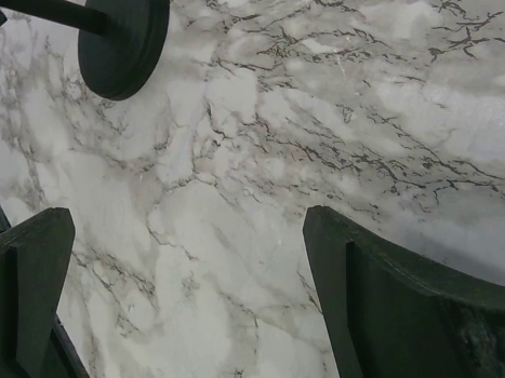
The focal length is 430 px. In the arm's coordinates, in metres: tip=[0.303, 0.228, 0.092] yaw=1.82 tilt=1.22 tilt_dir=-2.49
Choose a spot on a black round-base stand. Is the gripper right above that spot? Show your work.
Black round-base stand: at (119, 58)
Spot straight below the gripper: (312, 220)
Error right in the image ≈ -0.143 m
Error up in the image ≈ 0.121 m
Image right, in the arm's axes = (cos(yaw), sin(yaw)) = (cos(1.82), sin(1.82)) = (-0.247, 0.969)
Image up, in the arm's axes = (-sin(yaw), cos(yaw)) = (-0.969, -0.247)
Move = error right * image right + error up * image up = -0.143 * (-0.247, 0.969) + 0.121 * (-0.969, -0.247) = (-0.082, -0.168) m
Target = tip + move = (0.303, 0.228) + (-0.082, -0.168) = (0.221, 0.060) m
Distance to move = sqrt((-0.082)^2 + (-0.168)^2) = 0.187 m
Lined up (within 0.02 m)? 0.187 >= 0.02, so no
